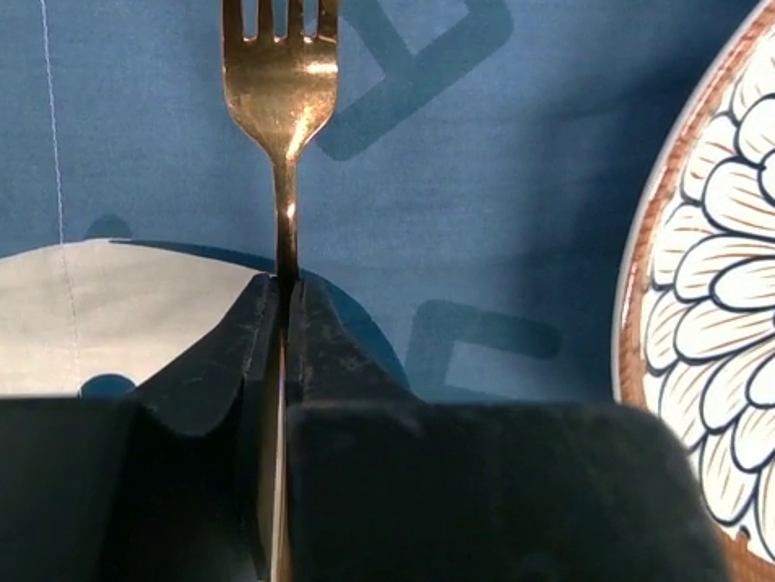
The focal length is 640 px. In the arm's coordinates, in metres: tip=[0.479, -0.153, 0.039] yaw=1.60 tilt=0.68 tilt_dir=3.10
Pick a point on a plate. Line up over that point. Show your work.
Plate: pixel (723, 295)
Spot straight below the gripper: (290, 283)
Error right in the picture ≈ 0.115 m
Error up in the picture ≈ -0.010 m
Picture right, in the arm's axes = (cos(yaw), sin(yaw)) = (cos(1.60), sin(1.60)) = (-0.029, 1.000)
Picture up, in the arm's axes = (-sin(yaw), cos(yaw)) = (-1.000, -0.029)
Move = error right × picture right + error up × picture up = 0.115 × (-0.029, 1.000) + (-0.010) × (-1.000, -0.029) = (0.007, 0.115) m
New position = tip + move = (0.479, -0.153) + (0.007, 0.115) = (0.486, -0.038) m
Distance to move = √(0.007² + 0.115²) = 0.115 m
Lined up already (within 0.02 m)? 0.115 ≥ 0.02, so no
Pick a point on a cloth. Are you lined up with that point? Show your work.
Cloth: pixel (5, 98)
Spot straight below the gripper: (290, 283)
Error right in the picture ≈ -0.068 m
Error up in the picture ≈ 0.043 m
Picture right, in the arm's axes = (cos(yaw), sin(yaw)) = (cos(1.60), sin(1.60)) = (-0.029, 1.000)
Picture up, in the arm's axes = (-sin(yaw), cos(yaw)) = (-1.000, -0.029)
Move = error right × picture right + error up × picture up = -0.068 × (-0.029, 1.000) + 0.043 × (-1.000, -0.029) = (-0.041, -0.069) m
New position = tip + move = (0.479, -0.153) + (-0.041, -0.069) = (0.438, -0.222) m
Distance to move = √((-0.041)² + (-0.069)²) = 0.080 m
Lined up (within 0.02 m)? 0.080 ≥ 0.02, so no
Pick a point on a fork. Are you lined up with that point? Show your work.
Fork: pixel (280, 78)
Spot straight below the gripper: (290, 283)
Error right in the picture ≈ -0.002 m
Error up in the picture ≈ 0.047 m
Picture right, in the arm's axes = (cos(yaw), sin(yaw)) = (cos(1.60), sin(1.60)) = (-0.029, 1.000)
Picture up, in the arm's axes = (-sin(yaw), cos(yaw)) = (-1.000, -0.029)
Move = error right × picture right + error up × picture up = -0.002 × (-0.029, 1.000) + 0.047 × (-1.000, -0.029) = (-0.047, -0.003) m
New position = tip + move = (0.479, -0.153) + (-0.047, -0.003) = (0.432, -0.156) m
Distance to move = √((-0.047)² + (-0.003)²) = 0.047 m
Lined up (within 0.02 m)? 0.047 ≥ 0.02, so no
